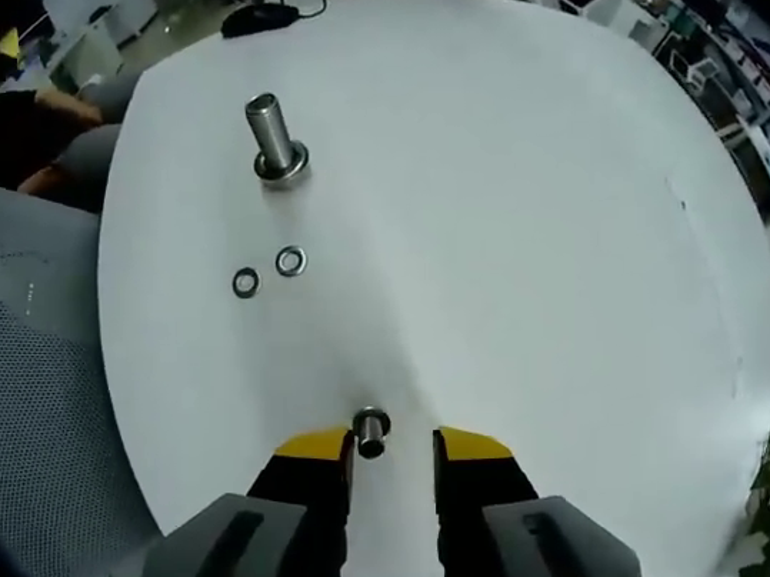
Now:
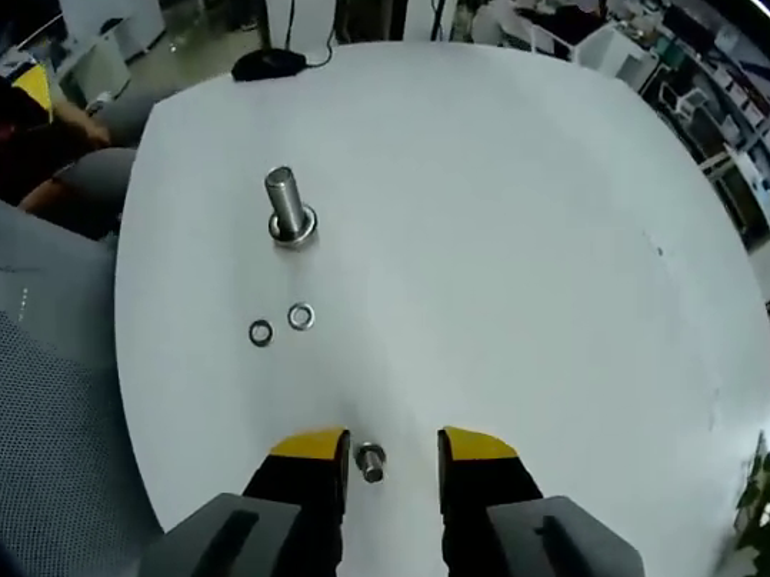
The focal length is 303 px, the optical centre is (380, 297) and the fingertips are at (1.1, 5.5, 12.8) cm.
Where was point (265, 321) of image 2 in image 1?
[250, 269]
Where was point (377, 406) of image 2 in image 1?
[379, 362]
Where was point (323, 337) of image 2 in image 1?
[316, 286]
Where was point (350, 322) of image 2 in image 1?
[347, 265]
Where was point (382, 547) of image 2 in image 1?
[387, 532]
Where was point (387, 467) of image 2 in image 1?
[391, 438]
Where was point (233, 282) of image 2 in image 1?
[217, 230]
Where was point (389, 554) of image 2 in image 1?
[395, 540]
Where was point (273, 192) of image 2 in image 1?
[255, 121]
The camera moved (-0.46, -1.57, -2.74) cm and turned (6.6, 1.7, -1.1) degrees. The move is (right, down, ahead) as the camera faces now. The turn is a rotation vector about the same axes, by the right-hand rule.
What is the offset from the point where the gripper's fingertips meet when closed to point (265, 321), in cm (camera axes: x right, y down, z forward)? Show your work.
Match in image 1: (250, 269)
Lens distortion: small
Corrected for the turn = (250, 269) rotated by (-6.6, -1.7, 1.1) degrees = (240, 301)
Shift in x = 240 − 265 = -25 px
Pixels from centre = 240 − 380 = -140 px
Depth = (focal length × move right − pixels from centre × move ahead) ÷ shift = (303 × (-0.46) − (-140) × (-2.74)) ÷ (-25) = (-139.38 − 383.6) ÷ (-25) = -522.98 ÷ (-25) = 20.9 cm
Right of the camera ≈ -8.4 cm
Down from the camera ≈ 1.7 cm
From the fingertips = (right, down, depth) − fingertips = (-8.4, 1.7, 20.9) − (1.1, 5.5, 12.8) = (-9.5, -3.8, 8.1) cm
Would closing now pinch that exact spot? no
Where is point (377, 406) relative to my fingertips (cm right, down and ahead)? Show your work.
Match in image 1: (379, 362)
Lens distortion: small
Corrected for the turn = (379, 362) rotated by (-6.6, -1.7, 1.1) degrees = (368, 400)
Shift in x = 368 − 377 = -9 px, too small to triangulate
Depth ≈ 19.0 cm
Right of the camera ≈ -0.2 cm
Down from the camera ≈ 7.1 cm
From the fingertips = (right, down, depth) − fingertips = (-0.2, 7.1, 19.0) − (1.1, 5.5, 12.8) = (-1.3, 1.6, 6.2) cm
Would closing now pinch that exact spot? no
